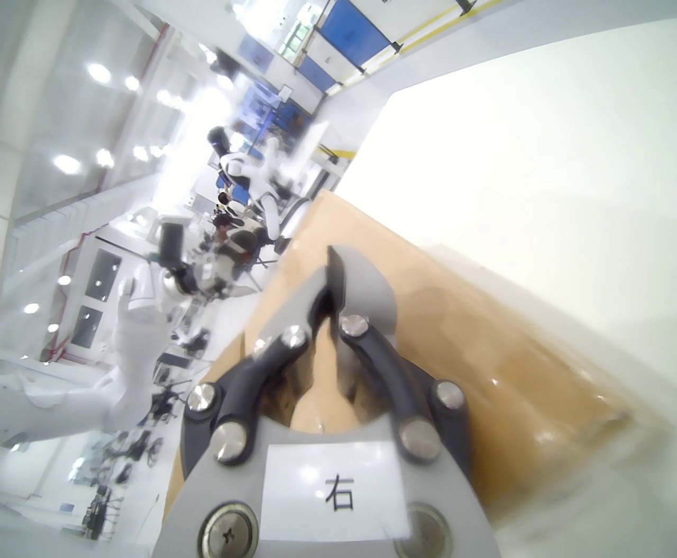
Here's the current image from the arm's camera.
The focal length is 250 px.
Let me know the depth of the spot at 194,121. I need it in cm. 543.0 cm.
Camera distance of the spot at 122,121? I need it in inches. 201.6 in.
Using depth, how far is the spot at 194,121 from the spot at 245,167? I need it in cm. 454.9 cm.
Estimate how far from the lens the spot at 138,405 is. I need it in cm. 49.6 cm.
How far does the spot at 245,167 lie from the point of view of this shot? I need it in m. 2.252 m.
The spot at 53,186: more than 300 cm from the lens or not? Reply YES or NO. YES.
